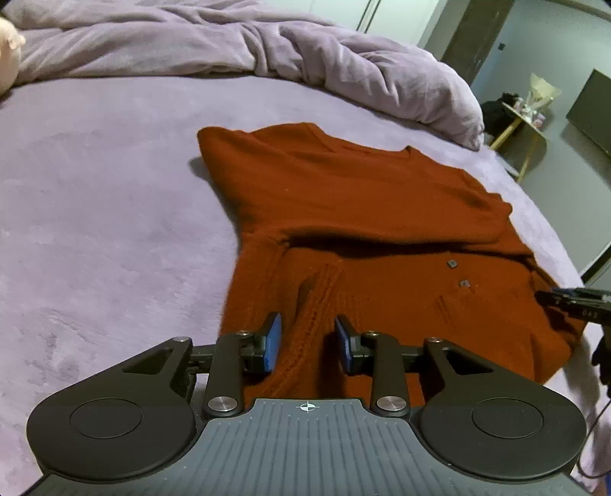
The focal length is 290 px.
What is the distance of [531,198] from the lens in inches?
65.21

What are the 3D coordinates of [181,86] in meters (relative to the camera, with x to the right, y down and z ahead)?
(-0.218, -0.287, 0.395)

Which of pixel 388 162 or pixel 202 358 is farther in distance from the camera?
pixel 388 162

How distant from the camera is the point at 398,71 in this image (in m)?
0.503

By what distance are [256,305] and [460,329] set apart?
15.0cm

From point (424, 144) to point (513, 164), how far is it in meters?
2.006

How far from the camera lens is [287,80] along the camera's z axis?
0.551 m

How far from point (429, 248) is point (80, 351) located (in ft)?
0.957

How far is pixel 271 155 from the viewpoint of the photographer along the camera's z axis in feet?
0.858

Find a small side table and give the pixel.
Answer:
[523,122]

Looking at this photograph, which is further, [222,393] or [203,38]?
[203,38]

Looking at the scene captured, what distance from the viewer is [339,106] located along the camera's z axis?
0.511m

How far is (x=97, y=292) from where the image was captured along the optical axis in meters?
0.141

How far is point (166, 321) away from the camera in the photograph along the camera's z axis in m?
0.147

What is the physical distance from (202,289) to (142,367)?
0.318 feet

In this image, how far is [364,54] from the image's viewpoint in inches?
21.96

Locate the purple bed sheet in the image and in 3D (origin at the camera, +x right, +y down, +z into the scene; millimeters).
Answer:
[95,210], at (-171, -34, 181)

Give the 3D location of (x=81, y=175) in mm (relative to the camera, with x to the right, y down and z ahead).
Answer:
(-214, -73, 199)

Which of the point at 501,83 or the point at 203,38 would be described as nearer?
the point at 203,38
